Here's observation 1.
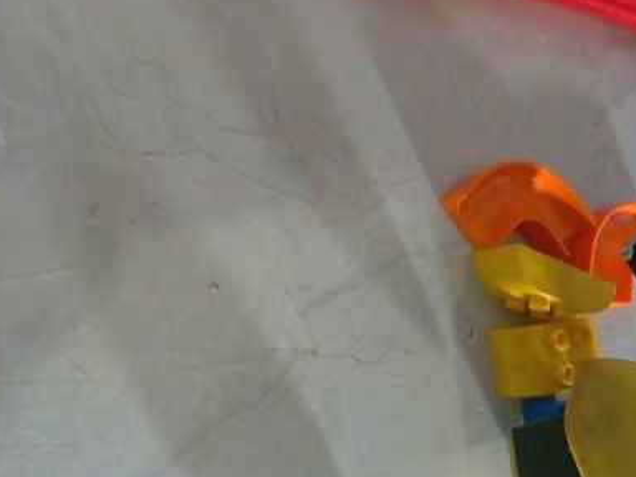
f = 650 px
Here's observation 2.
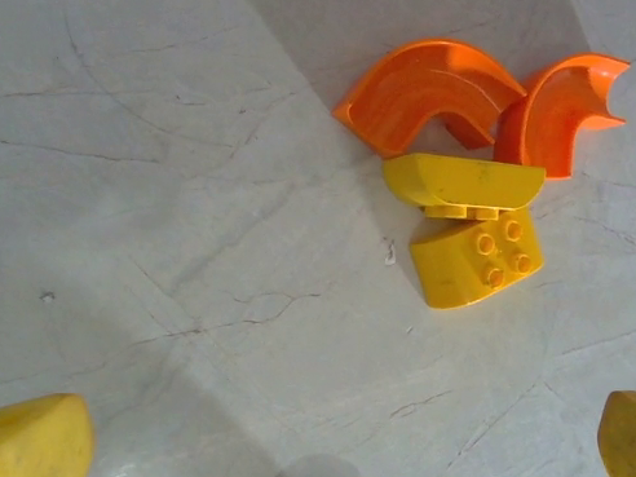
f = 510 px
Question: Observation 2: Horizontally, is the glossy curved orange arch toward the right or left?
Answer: Right.

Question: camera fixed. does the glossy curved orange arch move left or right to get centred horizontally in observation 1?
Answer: Left.

